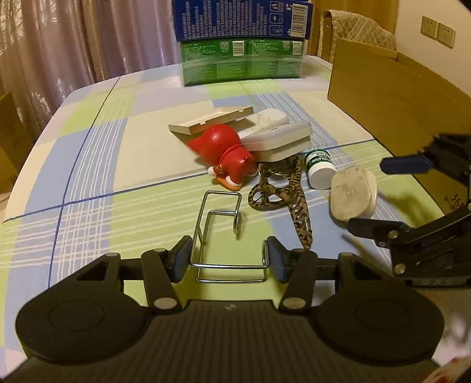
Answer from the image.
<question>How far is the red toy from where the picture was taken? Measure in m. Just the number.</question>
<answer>0.214</answer>
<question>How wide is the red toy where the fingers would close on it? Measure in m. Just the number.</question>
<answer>0.042</answer>
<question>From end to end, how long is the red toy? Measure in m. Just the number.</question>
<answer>0.064</answer>
